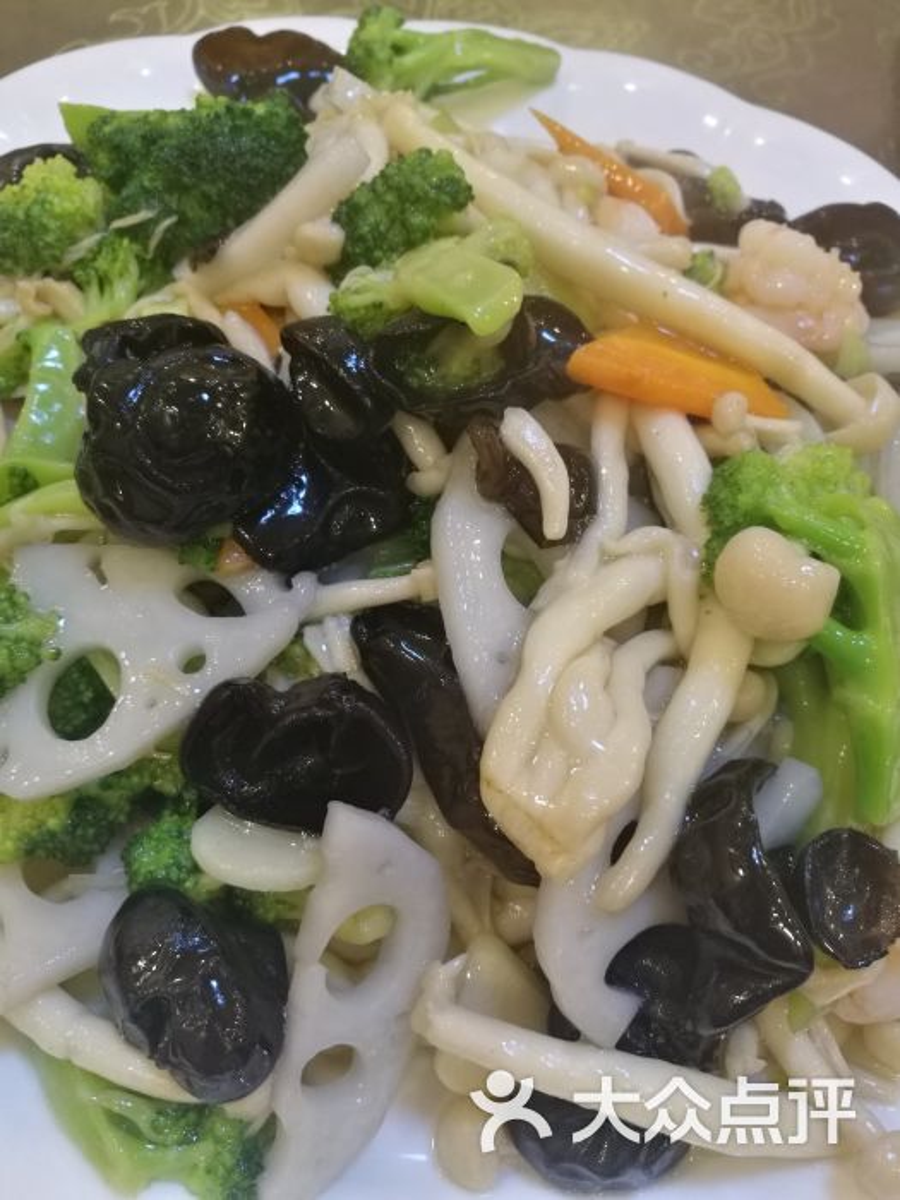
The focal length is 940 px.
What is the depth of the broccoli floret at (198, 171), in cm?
24.0
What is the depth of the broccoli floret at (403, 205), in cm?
22.6
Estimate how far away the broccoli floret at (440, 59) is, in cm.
27.2
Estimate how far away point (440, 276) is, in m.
0.200
